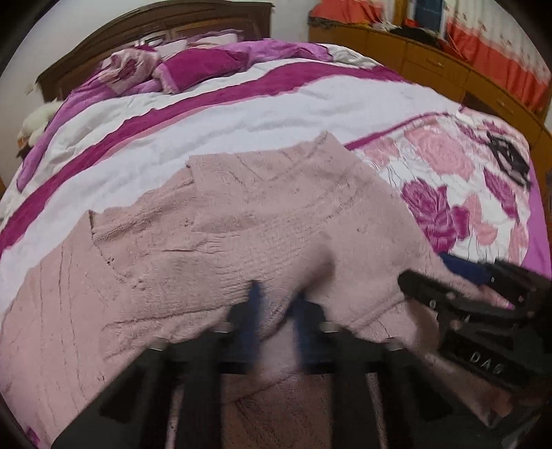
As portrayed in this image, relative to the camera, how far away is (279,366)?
10.0 cm

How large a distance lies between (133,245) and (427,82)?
179.1 cm

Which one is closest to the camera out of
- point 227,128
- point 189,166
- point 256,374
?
point 256,374

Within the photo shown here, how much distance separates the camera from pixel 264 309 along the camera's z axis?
112 millimetres

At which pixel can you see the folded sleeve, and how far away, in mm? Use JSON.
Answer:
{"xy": [310, 269], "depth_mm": 129}

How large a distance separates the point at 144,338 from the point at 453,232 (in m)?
0.28

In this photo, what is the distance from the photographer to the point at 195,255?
0.13m

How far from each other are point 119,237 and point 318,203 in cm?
18.3

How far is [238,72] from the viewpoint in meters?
0.48

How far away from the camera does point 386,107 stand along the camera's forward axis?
28.3 cm

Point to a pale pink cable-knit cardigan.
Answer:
(241, 214)

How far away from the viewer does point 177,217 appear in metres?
0.17

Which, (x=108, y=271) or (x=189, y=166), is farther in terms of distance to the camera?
(x=189, y=166)

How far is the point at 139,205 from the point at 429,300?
25.3cm

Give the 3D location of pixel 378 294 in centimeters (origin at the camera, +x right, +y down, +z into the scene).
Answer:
(6.9, 4.2, 12.6)

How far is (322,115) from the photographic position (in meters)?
0.28

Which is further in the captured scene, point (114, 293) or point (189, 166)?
point (189, 166)

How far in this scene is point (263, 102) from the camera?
31.1cm

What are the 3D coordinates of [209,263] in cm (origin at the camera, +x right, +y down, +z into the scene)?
(-4.2, 2.0, 12.9)
